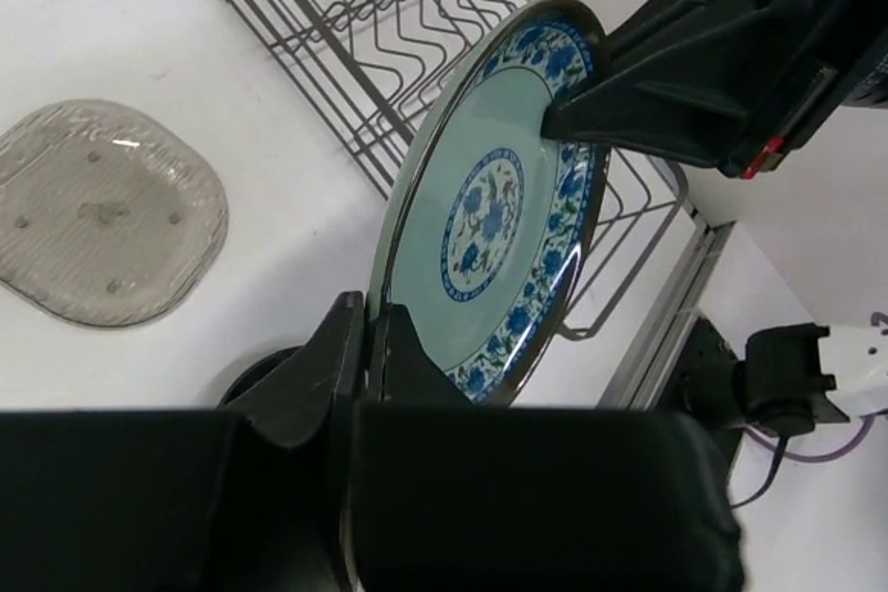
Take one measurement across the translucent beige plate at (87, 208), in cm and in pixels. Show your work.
Real size ≈ 14.8 cm
Edges: (33, 302), (153, 121)
Size in pixels = √((153 - 33)² + (302 - 121)²) = 217 px
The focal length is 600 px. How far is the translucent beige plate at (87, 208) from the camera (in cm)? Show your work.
Distance from the camera = focal length · real size / size in pixels = 600 · 14.8 / 217 = 40.9 cm
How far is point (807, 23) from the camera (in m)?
0.20
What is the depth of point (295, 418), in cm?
7.7
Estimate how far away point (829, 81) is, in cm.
21.6
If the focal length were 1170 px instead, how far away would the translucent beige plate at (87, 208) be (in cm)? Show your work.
Distance from the camera = focal length · real size / size in pixels = 1170 · 14.8 / 217 = 79.8 cm
